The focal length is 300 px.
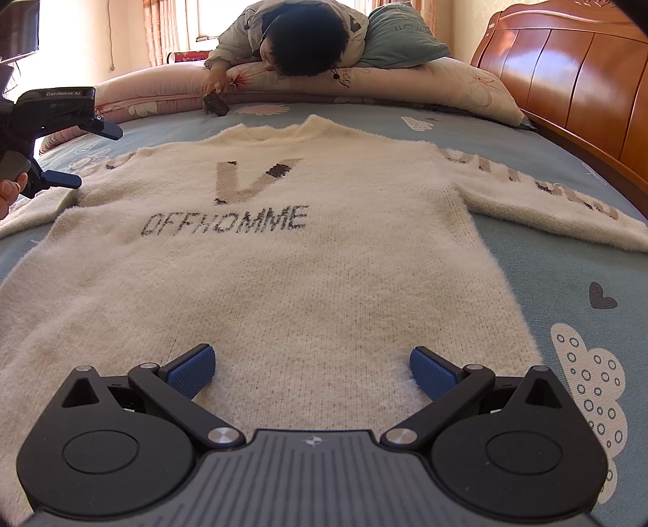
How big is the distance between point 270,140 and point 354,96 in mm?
528

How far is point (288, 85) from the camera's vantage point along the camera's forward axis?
75.7 centimetres

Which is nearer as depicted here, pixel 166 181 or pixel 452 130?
pixel 166 181

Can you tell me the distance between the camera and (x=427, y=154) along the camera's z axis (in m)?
0.356

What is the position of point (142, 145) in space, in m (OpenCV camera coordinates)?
(-0.353, -0.272, 0.504)

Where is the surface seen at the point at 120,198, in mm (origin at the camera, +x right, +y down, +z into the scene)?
(-231, -95, 297)

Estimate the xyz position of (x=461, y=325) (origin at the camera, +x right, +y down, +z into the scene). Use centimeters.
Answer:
(8.4, 2.7, 15.7)

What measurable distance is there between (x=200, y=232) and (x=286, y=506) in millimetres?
230

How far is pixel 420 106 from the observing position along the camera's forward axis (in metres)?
0.787

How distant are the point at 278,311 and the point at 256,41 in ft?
2.879

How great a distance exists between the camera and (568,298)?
7.16 inches

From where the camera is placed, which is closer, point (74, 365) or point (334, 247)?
point (74, 365)

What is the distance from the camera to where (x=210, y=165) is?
1.162ft

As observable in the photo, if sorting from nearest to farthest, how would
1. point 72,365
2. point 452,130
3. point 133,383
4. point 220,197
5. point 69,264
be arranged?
1. point 133,383
2. point 72,365
3. point 69,264
4. point 220,197
5. point 452,130

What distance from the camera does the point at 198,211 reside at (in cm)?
26.2

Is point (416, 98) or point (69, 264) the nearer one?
point (69, 264)

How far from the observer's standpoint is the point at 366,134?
41.4 centimetres

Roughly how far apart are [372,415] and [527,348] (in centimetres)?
9.6

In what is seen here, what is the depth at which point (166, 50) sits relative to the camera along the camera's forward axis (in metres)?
1.773

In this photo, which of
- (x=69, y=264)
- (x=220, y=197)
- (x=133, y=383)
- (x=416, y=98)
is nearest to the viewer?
(x=133, y=383)

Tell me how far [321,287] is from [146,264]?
13.5 centimetres

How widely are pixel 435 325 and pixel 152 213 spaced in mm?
265

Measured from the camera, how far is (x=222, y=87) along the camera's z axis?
2.365 feet
